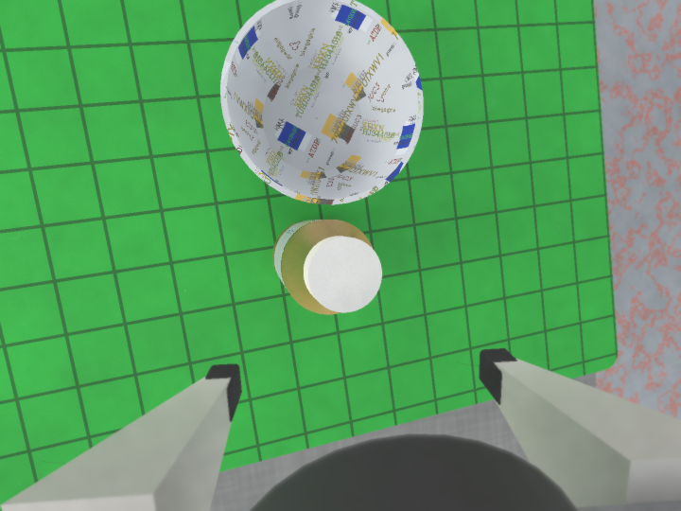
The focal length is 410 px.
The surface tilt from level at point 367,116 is 51 degrees.
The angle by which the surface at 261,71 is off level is 57 degrees.
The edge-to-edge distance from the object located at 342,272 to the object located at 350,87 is 0.8 cm.
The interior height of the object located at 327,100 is 4.2 cm.
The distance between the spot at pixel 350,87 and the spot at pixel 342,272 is 13.9 cm.
